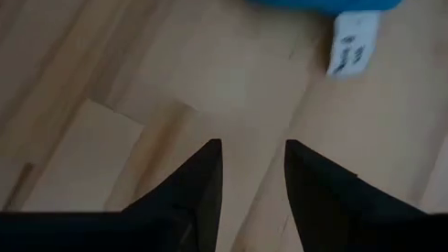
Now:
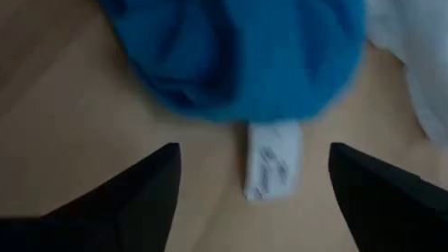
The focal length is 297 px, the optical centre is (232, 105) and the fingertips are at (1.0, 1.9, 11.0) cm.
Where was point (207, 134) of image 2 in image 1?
[296, 29]
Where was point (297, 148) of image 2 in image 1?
[373, 34]
